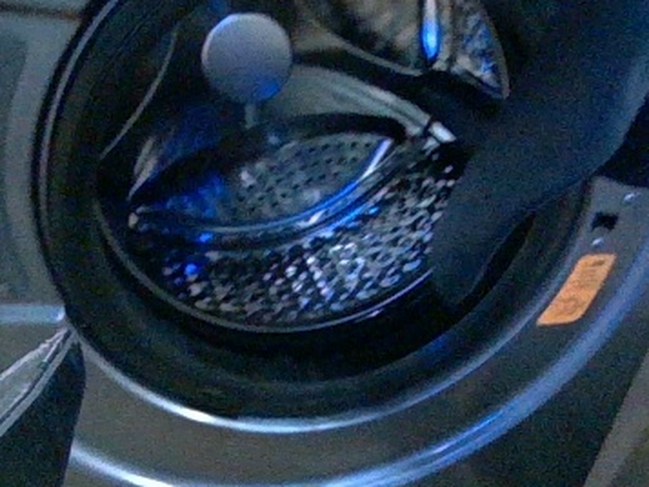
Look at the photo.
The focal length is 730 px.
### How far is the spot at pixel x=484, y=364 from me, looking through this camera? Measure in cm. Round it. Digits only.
57

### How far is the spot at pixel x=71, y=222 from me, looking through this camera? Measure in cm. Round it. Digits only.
43

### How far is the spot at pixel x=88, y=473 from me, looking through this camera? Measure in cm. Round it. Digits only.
52

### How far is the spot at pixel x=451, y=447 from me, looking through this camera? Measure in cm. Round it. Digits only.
61

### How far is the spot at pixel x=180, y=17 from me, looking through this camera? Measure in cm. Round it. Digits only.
39

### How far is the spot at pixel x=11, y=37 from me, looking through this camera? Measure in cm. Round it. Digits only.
37

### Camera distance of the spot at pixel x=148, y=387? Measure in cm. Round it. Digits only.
52

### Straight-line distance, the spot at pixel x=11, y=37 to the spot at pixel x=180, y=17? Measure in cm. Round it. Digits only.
9

